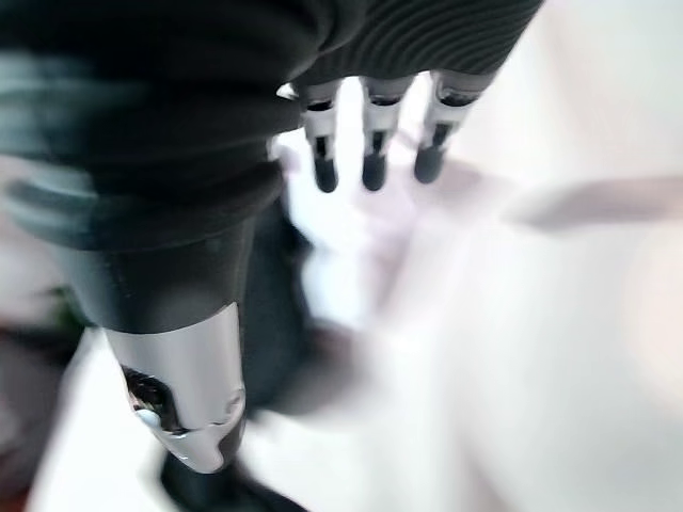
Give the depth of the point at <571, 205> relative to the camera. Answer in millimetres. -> 192 millimeters
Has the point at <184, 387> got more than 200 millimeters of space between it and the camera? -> nope
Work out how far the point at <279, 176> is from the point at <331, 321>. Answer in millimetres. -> 202 millimeters
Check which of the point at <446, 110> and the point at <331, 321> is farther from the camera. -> the point at <331, 321>
